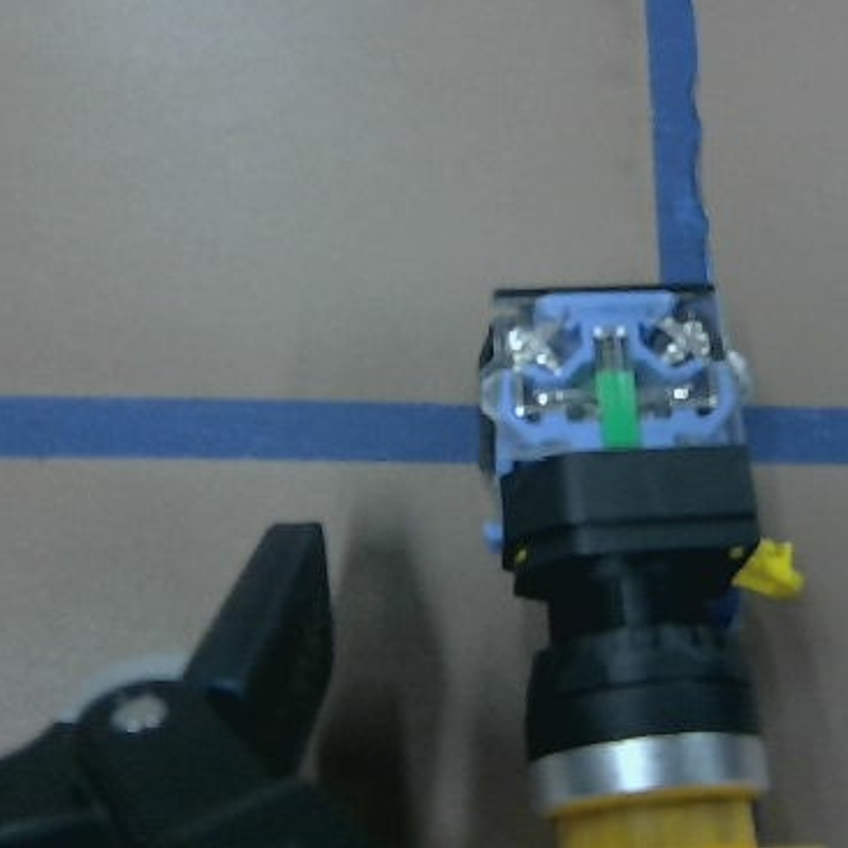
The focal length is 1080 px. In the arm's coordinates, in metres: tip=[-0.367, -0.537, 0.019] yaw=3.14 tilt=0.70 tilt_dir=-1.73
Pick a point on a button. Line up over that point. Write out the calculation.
Button: pixel (615, 501)
Where the gripper would land: (650, 553)
Gap right in the picture ≈ -0.008 m
Gap up in the picture ≈ 0.001 m
Picture right, in the arm's axes = (cos(yaw), sin(yaw)) = (cos(3.14), sin(3.14)) = (-1.000, 0.002)
Picture up, in the arm's axes = (-sin(yaw), cos(yaw)) = (-0.002, -1.000)
Move = gap right × picture right + gap up × picture up = -0.008 × (-1.000, 0.002) + 0.001 × (-0.002, -1.000) = (0.008, -0.001) m
New position = tip + move = (-0.367, -0.537) + (0.008, -0.001) = (-0.359, -0.538) m
Distance to move = √(0.008² + (-0.001)²) = 0.008 m
Lined up before the move (within 0.02 m)? 0.008 < 0.02, so yes
